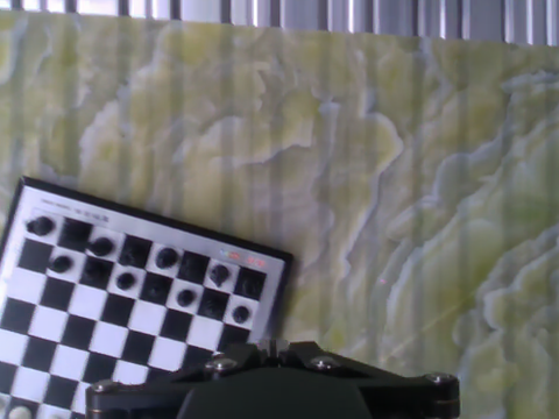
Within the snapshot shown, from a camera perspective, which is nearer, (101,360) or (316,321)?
(101,360)

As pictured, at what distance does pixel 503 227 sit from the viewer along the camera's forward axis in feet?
1.480

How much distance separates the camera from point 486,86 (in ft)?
1.472

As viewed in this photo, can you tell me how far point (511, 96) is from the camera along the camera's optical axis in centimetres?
45.2

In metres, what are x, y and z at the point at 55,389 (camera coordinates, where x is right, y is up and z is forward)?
(-0.165, -0.132, 0.392)

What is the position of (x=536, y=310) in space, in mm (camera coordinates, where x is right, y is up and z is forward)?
(221, -87, 454)

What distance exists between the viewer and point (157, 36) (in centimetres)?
41.6

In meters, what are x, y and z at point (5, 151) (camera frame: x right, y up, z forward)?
(-0.208, 0.044, 0.403)

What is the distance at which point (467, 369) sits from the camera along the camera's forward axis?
0.447 metres

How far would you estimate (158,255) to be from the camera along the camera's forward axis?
0.399 m

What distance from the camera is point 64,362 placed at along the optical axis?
0.393 m

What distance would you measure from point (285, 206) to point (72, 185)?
0.167 meters

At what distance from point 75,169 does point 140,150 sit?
51 millimetres

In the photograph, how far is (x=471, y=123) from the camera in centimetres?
44.7

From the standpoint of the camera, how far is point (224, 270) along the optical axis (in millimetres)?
404

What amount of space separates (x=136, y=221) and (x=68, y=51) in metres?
0.142

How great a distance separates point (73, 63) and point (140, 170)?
9.6cm

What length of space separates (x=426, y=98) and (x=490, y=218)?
116 mm

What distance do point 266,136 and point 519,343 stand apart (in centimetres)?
28.0

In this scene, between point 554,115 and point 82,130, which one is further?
point 554,115
